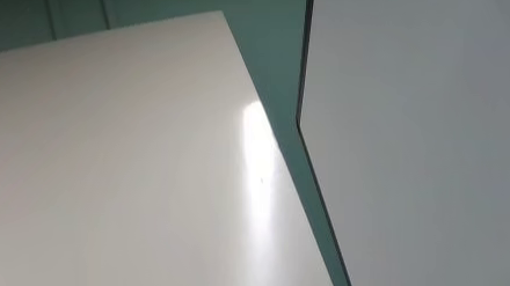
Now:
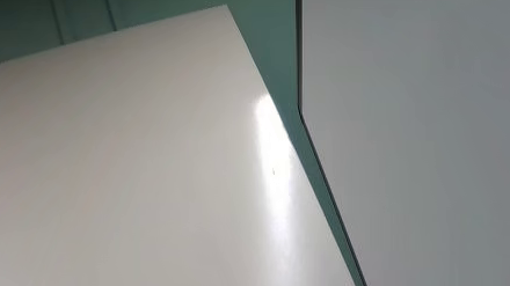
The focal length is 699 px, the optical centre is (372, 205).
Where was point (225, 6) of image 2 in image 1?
[220, 11]
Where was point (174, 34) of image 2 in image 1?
[168, 36]
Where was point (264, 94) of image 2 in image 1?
[255, 100]
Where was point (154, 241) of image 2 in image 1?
[138, 242]
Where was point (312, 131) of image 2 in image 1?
[308, 142]
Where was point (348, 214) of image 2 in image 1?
[340, 226]
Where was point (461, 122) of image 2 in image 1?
[474, 146]
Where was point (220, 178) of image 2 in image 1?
[208, 183]
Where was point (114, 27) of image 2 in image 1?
[107, 25]
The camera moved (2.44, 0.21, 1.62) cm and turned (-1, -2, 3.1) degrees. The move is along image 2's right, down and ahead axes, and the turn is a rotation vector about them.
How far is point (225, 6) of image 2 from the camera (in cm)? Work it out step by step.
Same point in image 1: (220, 11)
Lens distortion: small
With the camera's turn undone = (220, 11) rotated by (1, 2, -3.1) degrees = (234, 7)
Parallax in x = 234 - 225 = 9 px, too small to triangulate
Depth ~ 200.9 cm
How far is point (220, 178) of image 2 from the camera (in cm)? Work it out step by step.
Same point in image 1: (208, 183)
Lens distortion: small
With the camera's turn undone = (208, 183) rotated by (1, 2, -3.1) degrees = (232, 179)
Parallax in x = 232 - 220 = 12 px
Pixels from centre = 232 - 372 = -140 px
Depth = (focal length * move right - pixels from centre * move ahead) / parallax = (699 * 2.44 - (-140) * 1.62) / 12 = (1705.56 - (-226.8)) / 12 = 1932.36 / 12 = 161.0 cm
